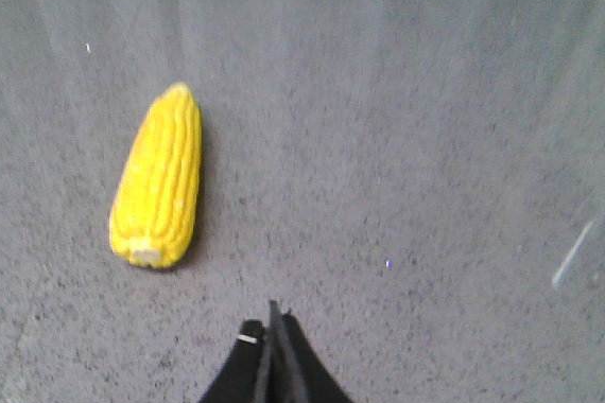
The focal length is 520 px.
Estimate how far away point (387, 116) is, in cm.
45.3
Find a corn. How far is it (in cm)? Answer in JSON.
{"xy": [155, 200], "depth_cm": 31.6}
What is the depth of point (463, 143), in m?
0.428
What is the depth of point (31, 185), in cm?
38.7
